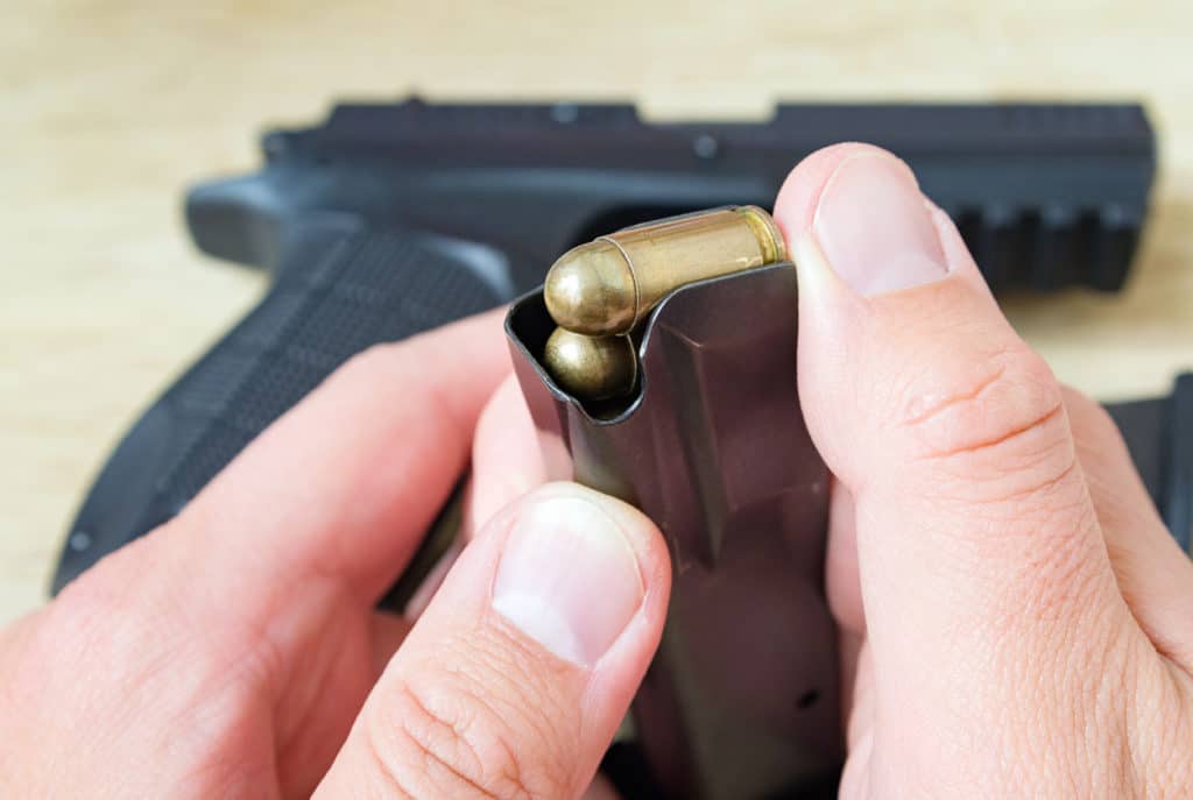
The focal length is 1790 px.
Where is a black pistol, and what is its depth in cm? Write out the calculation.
Position in the image: (537, 200)
Endpoints: (94, 485), (1138, 108)
Apparent span = sqrt((1138 - 94)^2 + (485 - 108)^2) = 1110 px
Physical span ≈ 19.0 cm
Distance from the camera = focal length * physical span / apparent span = 1790 * 19.0 / 1110 = 30.6 cm
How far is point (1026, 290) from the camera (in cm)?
31.3
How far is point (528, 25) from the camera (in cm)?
39.3
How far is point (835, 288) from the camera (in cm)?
17.3
